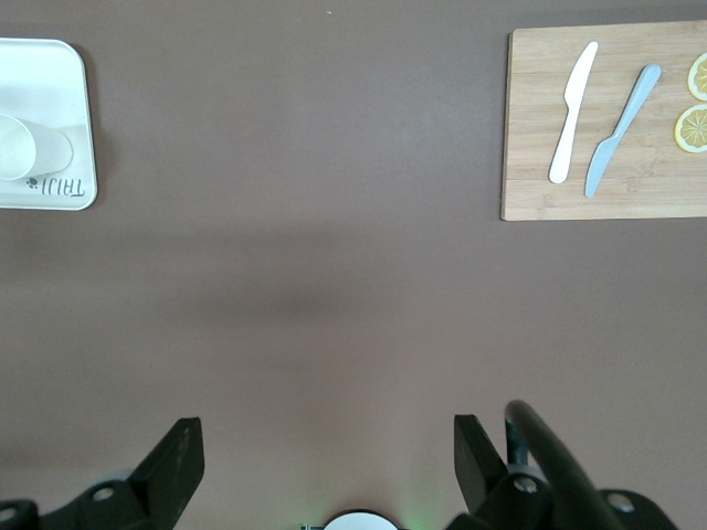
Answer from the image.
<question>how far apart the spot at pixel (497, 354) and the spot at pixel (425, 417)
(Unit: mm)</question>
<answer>148 mm.</answer>
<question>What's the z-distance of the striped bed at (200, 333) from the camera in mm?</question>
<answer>Striped bed not found.</answer>
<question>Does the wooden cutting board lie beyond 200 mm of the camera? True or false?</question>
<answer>True.</answer>
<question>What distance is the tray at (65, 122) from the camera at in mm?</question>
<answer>575 mm.</answer>
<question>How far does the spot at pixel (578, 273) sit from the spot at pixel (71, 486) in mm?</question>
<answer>877 mm.</answer>
